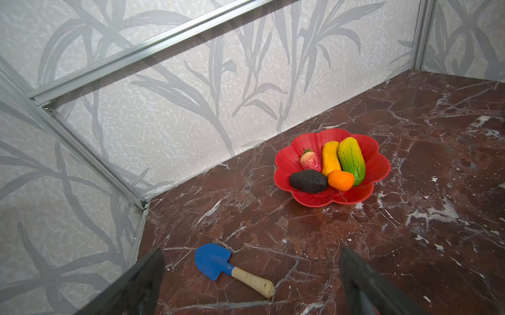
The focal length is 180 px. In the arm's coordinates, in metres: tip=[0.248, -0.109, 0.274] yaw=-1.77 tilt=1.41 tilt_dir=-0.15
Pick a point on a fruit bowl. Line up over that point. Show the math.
Fruit bowl: at (378, 166)
Where the gripper would land: below the picture
Offset right in the picture ≈ 0.221 m
Offset up in the picture ≈ 0.251 m
Picture right, in the arm's axes = (cos(yaw), sin(yaw)) = (cos(-1.77), sin(-1.77)) = (-0.198, -0.980)
Picture up, in the arm's axes = (-sin(yaw), cos(yaw)) = (0.980, -0.198)
Move = offset right * picture right + offset up * picture up = 0.221 * (-0.198, -0.980) + 0.251 * (0.980, -0.198) = (0.202, -0.266) m
New position = tip + move = (0.248, -0.109) + (0.202, -0.266) = (0.450, -0.375) m
Distance to move = sqrt(0.202^2 + (-0.266)^2) = 0.334 m
Lined up before the move (within 0.02 m)? 0.334 >= 0.02, so no
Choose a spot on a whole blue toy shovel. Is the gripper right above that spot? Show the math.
Whole blue toy shovel: at (213, 262)
Where the gripper would land: below the picture
Offset right in the picture ≈ -0.172 m
Offset up in the picture ≈ 0.141 m
Picture right, in the arm's axes = (cos(yaw), sin(yaw)) = (cos(-1.77), sin(-1.77)) = (-0.198, -0.980)
Picture up, in the arm's axes = (-sin(yaw), cos(yaw)) = (0.980, -0.198)
Move = offset right * picture right + offset up * picture up = -0.172 * (-0.198, -0.980) + 0.141 * (0.980, -0.198) = (0.172, 0.141) m
New position = tip + move = (0.248, -0.109) + (0.172, 0.141) = (0.420, 0.032) m
Distance to move = sqrt(0.172^2 + 0.141^2) = 0.222 m
Lined up (within 0.02 m)? 0.222 >= 0.02, so no
